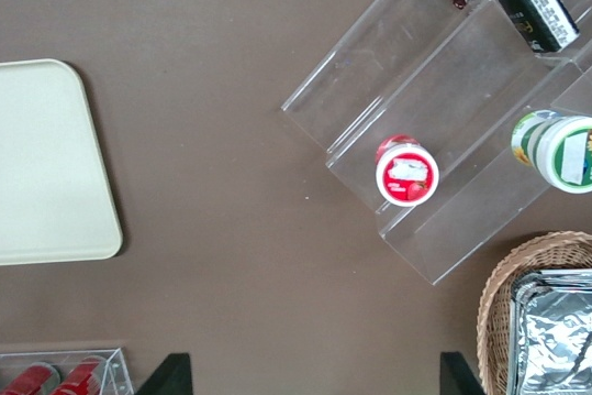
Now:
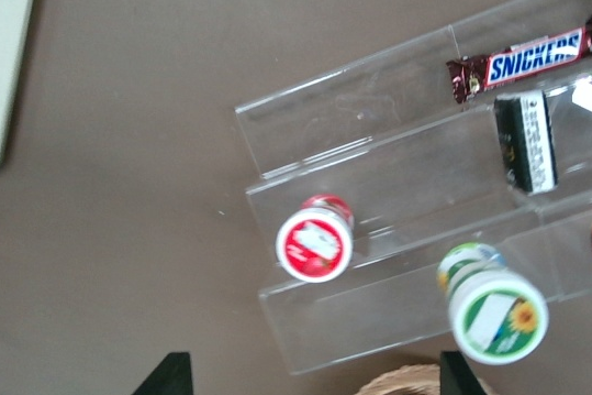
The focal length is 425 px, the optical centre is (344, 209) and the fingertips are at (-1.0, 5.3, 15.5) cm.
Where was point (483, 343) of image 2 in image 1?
[577, 179]
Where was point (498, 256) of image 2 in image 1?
[555, 113]
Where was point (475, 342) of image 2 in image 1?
[570, 181]
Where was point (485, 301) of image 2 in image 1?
[564, 145]
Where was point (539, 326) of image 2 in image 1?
out of view
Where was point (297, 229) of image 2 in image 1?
[389, 169]
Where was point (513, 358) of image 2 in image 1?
out of view
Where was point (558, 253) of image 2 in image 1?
out of view
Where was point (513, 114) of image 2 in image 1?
out of view
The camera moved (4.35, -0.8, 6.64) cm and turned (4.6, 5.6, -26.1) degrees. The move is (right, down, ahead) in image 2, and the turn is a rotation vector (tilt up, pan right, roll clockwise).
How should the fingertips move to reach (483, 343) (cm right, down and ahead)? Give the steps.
Match in image 1: (577, 179)
Lens distortion: small
Without the rotation = (577, 179) rotated by (-4.6, -5.6, 26.1) degrees = (511, 305)
Shift in y = 305 − 343 = -38 px
Pixels from centre = 305 − 209 = 96 px
Depth = (focal length × move down − pixels from centre × move ahead) ÷ shift = (425 × (-0.8) − 96 × 6.64) ÷ (-38) = (-340 − 637.44) ÷ (-38) = -977.44 ÷ (-38) = 25.7 cm
Right of the camera = (x − centre x) × depth ÷ focal length = (483 − 344) × 25.7 ÷ 425 = 8.4 cm
Down from the camera = (y − centre y) × depth ÷ focal length = (343 − 209) × 25.7 ÷ 425 = 8.1 cm
From the fingertips = (right, down, depth) − fingertips = (8.4, 8.1, 25.7) − (-1.0, 5.3, 15.5) = (9.4, 2.8, 10.2) cm
If I closed now, would that point be between the fingertips? no
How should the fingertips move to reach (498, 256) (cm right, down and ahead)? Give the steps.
Match in image 1: (555, 113)
Lens distortion: small, but there's too little parallax to triangulate reliably
Depth by eye ≈ 31.2 cm
Right of the camera = (x − centre x) × depth ÷ focal length = (498 − 344) × 31.2 ÷ 425 = 11.3 cm
Down from the camera = (y − centre y) × depth ÷ focal length = (256 − 209) × 31.2 ÷ 425 = 3.5 cm
From the fingertips = (right, down, depth) − fingertips = (11.3, 3.5, 31.2) − (-1.0, 5.3, 15.5) = (12.3, -1.8, 15.7) cm
If I closed now, would that point be between the fingertips? no
